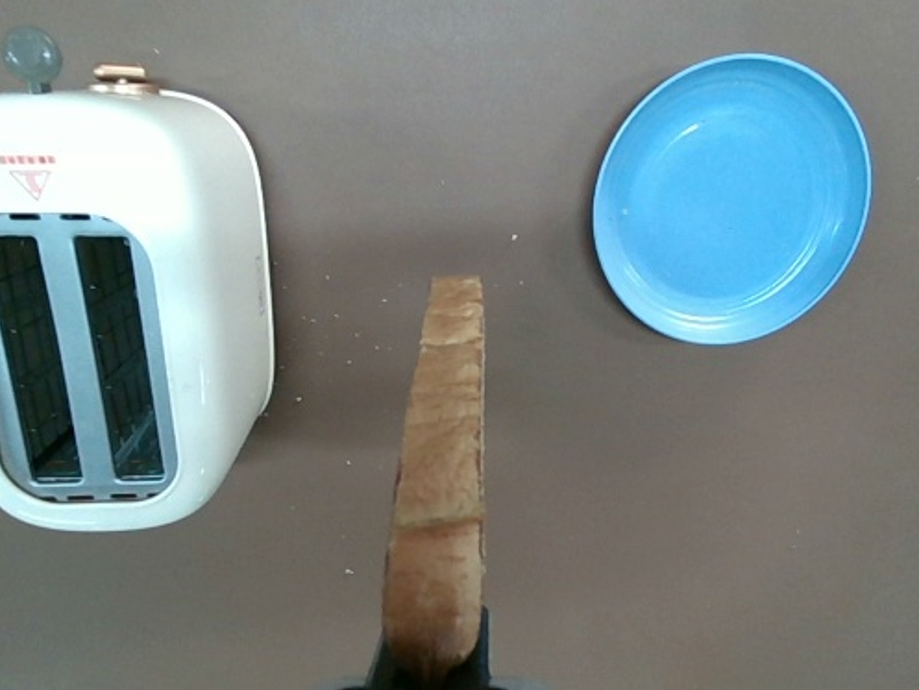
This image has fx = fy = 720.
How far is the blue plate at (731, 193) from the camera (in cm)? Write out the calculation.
Actual span ~ 19.7 cm
Edge pixels: (627, 304), (839, 92)
Apparent span = sqrt((839 - 627)**2 + (304 - 92)**2) = 300 px
Distance = focal length * actual span / apparent span = 720 * 19.7 / 300 = 47.3 cm
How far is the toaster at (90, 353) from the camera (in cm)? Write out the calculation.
Actual span ~ 21.9 cm
Edge pixels: (83, 89), (96, 529)
Apparent span = sqrt((96 - 83)**2 + (529 - 89)**2) = 440 px
Distance = focal length * actual span / apparent span = 720 * 21.9 / 440 = 35.8 cm
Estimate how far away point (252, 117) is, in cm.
46.6
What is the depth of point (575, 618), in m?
0.64
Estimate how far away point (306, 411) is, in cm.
54.2
